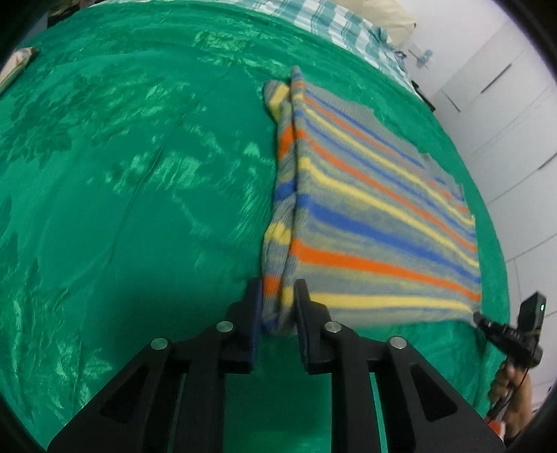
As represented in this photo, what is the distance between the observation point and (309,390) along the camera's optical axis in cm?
9.8

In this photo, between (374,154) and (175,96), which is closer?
(175,96)

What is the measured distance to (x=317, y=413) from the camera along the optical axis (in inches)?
3.63

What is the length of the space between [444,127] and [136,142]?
2.007 metres

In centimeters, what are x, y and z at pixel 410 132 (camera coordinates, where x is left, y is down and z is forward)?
(-27.0, -19.4, 33.0)

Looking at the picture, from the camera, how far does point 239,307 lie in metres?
0.085

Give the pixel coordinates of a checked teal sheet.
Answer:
(334,24)

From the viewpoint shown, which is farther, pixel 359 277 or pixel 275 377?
pixel 359 277

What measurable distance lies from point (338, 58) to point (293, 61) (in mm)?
239

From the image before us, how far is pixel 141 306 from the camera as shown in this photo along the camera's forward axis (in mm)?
85

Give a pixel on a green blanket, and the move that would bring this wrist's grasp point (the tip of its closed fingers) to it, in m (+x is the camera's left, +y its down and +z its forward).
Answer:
[122, 192], offset (0.088, -0.057, -0.031)

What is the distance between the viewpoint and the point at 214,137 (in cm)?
13.9

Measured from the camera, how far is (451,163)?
1.311ft

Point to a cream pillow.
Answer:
(393, 17)

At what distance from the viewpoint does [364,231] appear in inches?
5.85

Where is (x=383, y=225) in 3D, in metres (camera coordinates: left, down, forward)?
(-0.090, -0.004, 0.161)

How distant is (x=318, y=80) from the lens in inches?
9.94

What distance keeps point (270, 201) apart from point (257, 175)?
0.021 m

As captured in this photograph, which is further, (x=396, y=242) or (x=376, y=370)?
(x=396, y=242)

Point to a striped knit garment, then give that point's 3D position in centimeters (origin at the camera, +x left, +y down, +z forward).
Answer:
(366, 216), at (-7.1, -1.1, 15.5)

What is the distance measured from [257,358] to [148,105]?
0.629 ft
